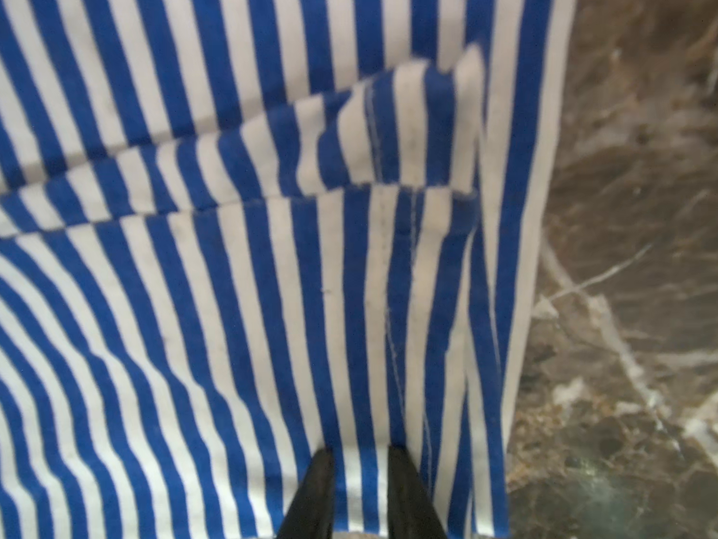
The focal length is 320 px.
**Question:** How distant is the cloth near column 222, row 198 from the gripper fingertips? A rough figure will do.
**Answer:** around 0.08 meters

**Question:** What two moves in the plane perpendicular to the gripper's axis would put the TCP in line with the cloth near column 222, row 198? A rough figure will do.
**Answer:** left: 0.03 meters / up: 0.07 meters

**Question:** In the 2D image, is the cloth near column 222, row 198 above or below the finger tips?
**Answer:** above

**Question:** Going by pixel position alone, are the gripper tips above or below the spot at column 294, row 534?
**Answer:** above

